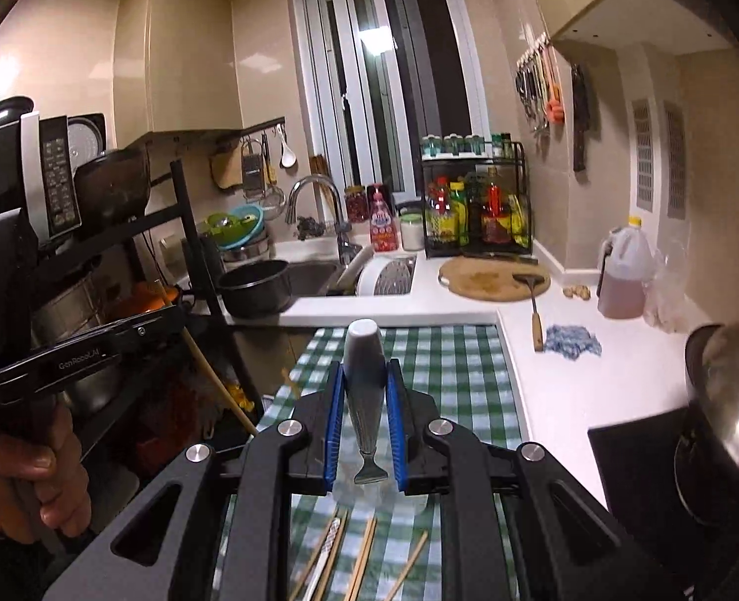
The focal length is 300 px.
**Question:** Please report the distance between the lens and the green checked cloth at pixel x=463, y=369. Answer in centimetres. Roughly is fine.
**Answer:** 62 centimetres

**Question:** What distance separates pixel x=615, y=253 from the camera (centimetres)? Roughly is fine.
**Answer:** 54 centimetres

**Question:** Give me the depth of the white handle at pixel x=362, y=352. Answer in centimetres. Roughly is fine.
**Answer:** 11 centimetres

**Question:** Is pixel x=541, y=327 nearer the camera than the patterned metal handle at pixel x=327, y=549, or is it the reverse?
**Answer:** the patterned metal handle at pixel x=327, y=549

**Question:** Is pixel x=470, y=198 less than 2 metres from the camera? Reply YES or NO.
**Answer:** YES

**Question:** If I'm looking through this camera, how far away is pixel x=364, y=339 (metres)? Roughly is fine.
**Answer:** 0.10 metres

